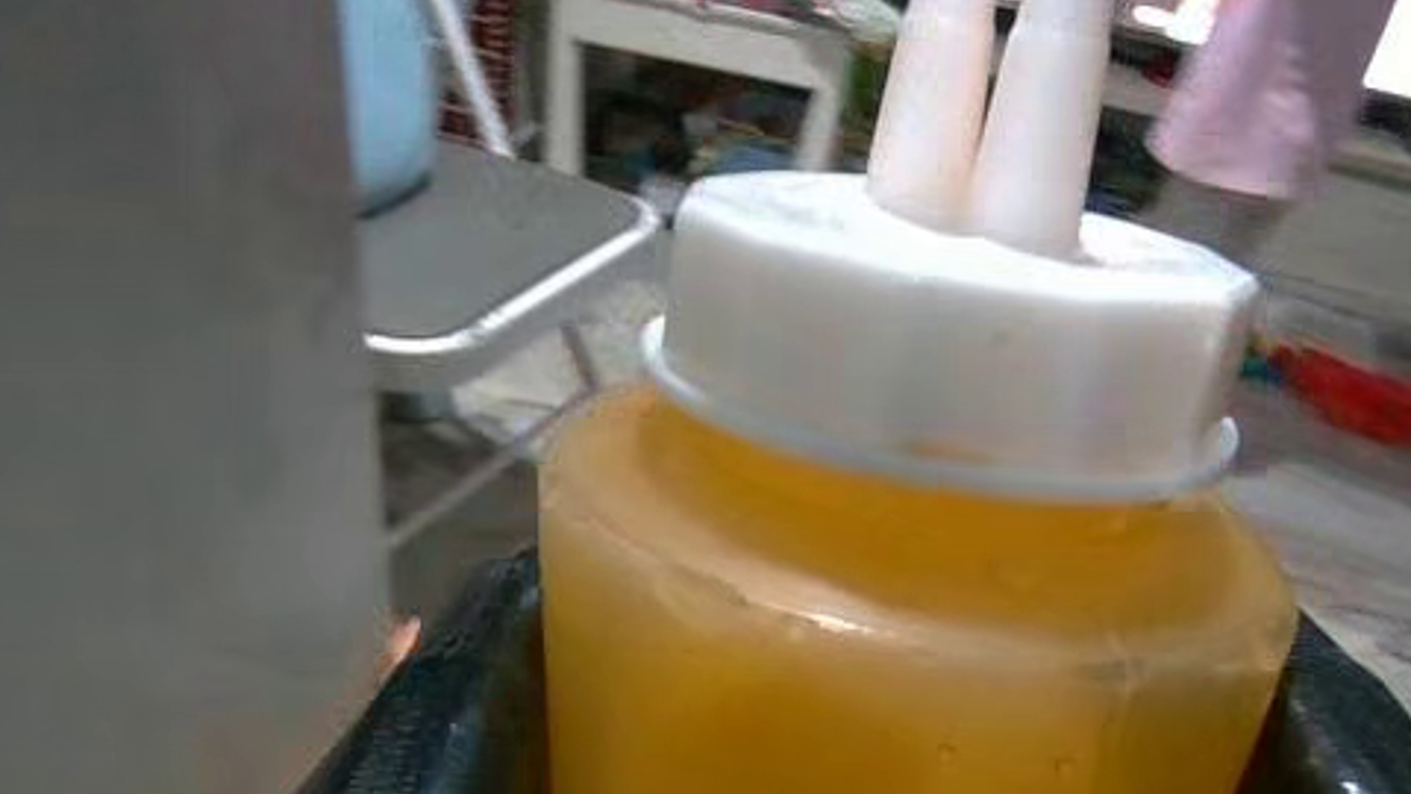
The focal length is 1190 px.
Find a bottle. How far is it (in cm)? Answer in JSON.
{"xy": [921, 630], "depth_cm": 5.9}
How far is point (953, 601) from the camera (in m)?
0.06
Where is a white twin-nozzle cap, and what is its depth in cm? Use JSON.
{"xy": [930, 322], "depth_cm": 5.7}
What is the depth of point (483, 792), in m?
0.06
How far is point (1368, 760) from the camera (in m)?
0.07
